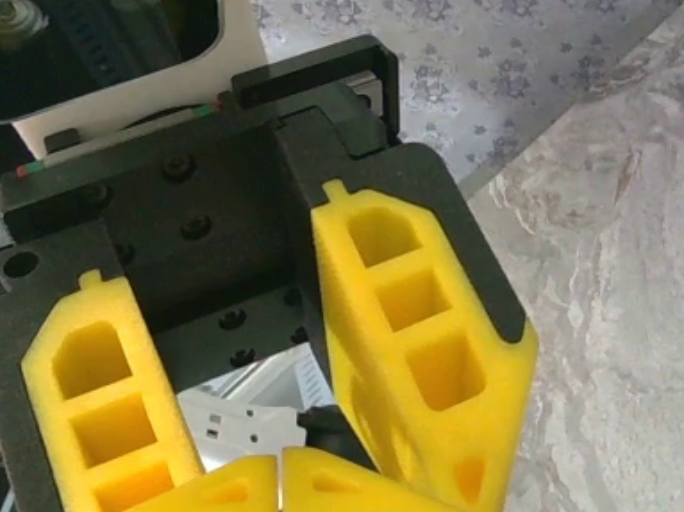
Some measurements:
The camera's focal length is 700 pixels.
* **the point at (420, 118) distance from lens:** 730 millimeters.
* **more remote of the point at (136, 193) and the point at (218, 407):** The point at (218, 407).
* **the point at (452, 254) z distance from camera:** 118 millimeters.
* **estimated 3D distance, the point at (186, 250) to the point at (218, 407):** 369 millimeters.
